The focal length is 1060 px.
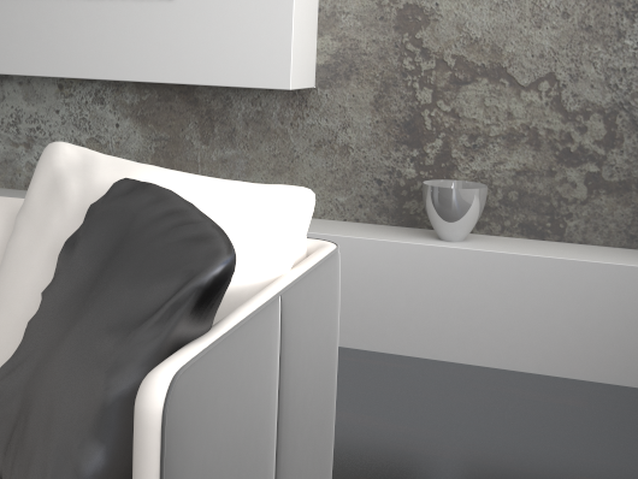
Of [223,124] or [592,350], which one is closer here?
[592,350]

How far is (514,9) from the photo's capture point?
3598 mm

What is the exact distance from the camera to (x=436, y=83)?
372 centimetres

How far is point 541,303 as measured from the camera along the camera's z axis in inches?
136

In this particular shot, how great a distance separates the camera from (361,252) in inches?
142

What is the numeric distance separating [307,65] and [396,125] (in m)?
0.38

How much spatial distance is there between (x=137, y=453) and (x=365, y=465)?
153cm

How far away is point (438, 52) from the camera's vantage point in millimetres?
3696

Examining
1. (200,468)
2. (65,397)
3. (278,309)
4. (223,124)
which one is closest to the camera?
(200,468)

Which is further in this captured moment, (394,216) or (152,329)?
(394,216)

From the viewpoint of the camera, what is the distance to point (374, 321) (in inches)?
143

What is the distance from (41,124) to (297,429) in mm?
2757

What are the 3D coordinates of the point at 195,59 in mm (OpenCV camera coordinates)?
(-432, -630, 3665)

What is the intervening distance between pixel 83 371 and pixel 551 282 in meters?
2.27

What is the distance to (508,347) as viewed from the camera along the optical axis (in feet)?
11.5

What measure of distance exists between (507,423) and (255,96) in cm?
156

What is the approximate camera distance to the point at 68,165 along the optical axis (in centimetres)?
191

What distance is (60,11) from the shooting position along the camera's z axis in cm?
379

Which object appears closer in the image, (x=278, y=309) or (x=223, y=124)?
(x=278, y=309)

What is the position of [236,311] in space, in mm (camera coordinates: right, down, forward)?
(-118, 101, 1515)

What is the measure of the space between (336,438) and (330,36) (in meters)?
1.57

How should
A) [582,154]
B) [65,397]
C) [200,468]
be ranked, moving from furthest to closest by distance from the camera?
[582,154], [65,397], [200,468]

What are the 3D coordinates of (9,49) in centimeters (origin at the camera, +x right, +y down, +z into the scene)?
(-116, -71, 388)
